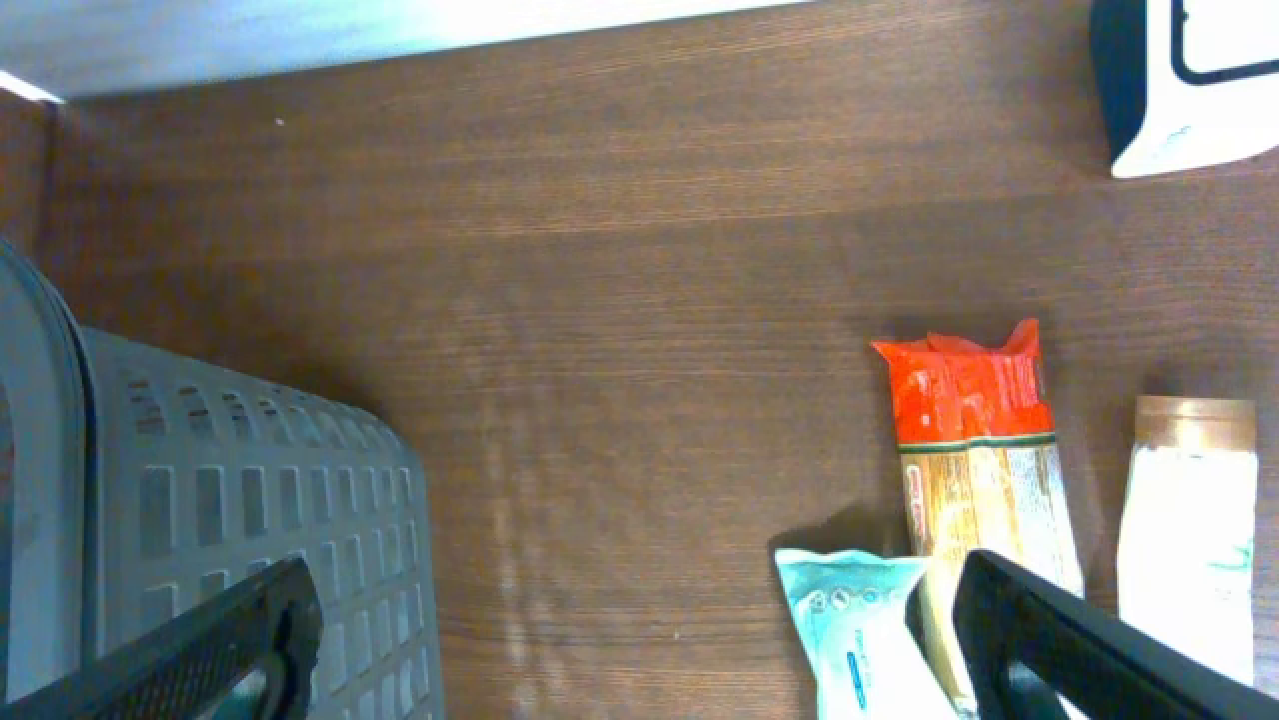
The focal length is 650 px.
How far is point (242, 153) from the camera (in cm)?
50.3
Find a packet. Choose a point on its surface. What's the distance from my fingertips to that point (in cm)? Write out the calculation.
Where the fingertips would meet: at (636, 591), depth ~ 9.5 cm
Packet: at (970, 403), depth ~ 35.0 cm
Forward = object depth - fingertip depth = 35.0 - 9.5 = 25.5 cm
Right of the fingertips ~ 17.8 cm
Down from the fingertips ~ -1.1 cm
Total distance = sqrt(forward**2 + right**2 + down**2) = sqrt(25.5**2 + 17.8**2 + (-1.1)**2) = 31.1 cm
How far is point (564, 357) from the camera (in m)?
0.436
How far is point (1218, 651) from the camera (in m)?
0.334
